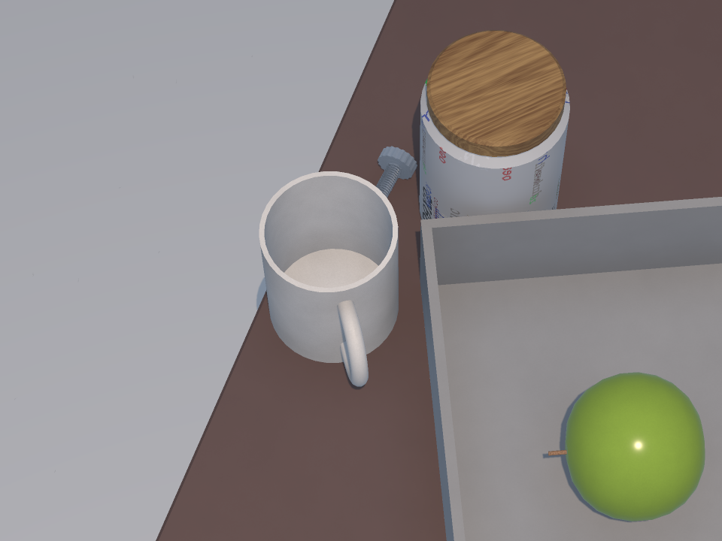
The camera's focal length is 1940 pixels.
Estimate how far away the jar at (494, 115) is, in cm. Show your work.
True size: about 10.6 cm
Edges: (494, 30), (494, 213)
Size in the image = 213 - 30 = 183 px
Distance from the camera = focal length * true size / size in the image = 1940 * 10.6 / 183 = 112.4 cm
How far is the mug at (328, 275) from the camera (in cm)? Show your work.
True size: about 11.9 cm
Edges: (328, 171), (328, 362)
Size in the image = 362 - 171 = 191 px
Distance from the camera = focal length * true size / size in the image = 1940 * 11.9 / 191 = 120.9 cm
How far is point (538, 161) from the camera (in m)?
1.092
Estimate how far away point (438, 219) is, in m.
1.121
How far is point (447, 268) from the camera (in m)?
1.164
